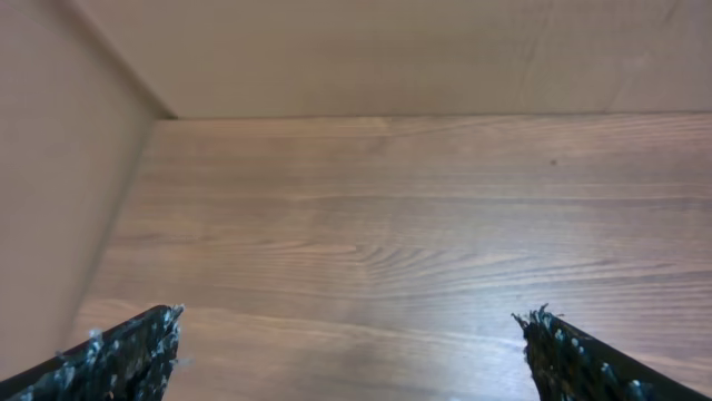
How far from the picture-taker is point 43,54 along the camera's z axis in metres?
0.558

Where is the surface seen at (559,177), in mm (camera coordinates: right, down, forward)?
(324, -38, 577)

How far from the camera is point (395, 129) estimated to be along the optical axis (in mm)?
669

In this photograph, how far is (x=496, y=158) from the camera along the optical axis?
610 mm

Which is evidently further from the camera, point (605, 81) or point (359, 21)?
point (605, 81)

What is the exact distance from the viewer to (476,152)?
621 millimetres

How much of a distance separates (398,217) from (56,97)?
0.591 meters

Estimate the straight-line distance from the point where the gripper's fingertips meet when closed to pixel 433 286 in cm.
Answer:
46.7

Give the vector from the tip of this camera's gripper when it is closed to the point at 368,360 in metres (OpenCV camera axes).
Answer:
(0.017, 0.192, 0.416)

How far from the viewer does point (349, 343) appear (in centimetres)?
52.5

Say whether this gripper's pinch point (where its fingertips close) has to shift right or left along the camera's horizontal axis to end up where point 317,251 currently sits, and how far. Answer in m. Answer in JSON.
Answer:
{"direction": "left", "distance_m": 0.064}

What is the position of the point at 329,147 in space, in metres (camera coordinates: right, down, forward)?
(-0.051, -0.100, 0.677)

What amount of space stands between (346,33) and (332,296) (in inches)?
15.57

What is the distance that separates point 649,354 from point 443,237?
0.975 ft

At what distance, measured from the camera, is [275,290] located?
0.578 meters

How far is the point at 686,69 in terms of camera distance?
20.21 inches

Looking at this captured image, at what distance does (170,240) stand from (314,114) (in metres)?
0.354

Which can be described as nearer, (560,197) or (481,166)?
(560,197)

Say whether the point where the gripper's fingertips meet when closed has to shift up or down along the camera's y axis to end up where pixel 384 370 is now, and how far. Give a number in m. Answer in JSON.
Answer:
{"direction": "down", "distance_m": 0.202}

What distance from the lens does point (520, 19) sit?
0.476 m

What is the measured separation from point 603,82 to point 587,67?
4.7 centimetres

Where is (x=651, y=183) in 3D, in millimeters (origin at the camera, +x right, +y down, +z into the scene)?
(451, -28, 548)

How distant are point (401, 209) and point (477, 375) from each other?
0.869 ft

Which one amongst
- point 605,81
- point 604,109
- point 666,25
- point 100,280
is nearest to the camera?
point 666,25

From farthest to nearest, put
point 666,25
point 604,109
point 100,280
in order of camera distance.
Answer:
point 100,280 → point 604,109 → point 666,25

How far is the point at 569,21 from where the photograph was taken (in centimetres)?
47.1

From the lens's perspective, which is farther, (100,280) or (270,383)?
(100,280)
